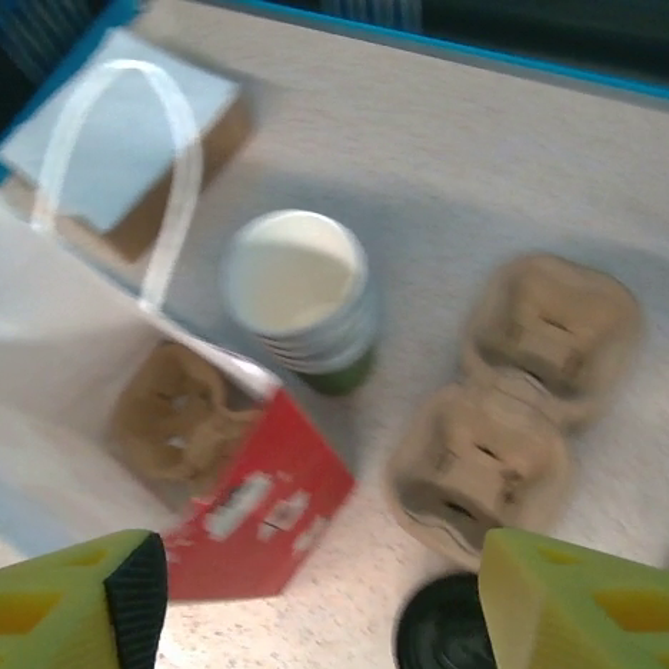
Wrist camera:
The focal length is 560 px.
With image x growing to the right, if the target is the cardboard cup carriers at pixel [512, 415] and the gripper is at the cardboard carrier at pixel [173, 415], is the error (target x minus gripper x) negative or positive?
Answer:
positive
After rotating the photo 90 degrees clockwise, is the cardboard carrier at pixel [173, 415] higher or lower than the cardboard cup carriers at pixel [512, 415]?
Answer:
higher
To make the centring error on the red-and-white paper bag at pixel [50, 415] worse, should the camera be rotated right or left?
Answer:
right
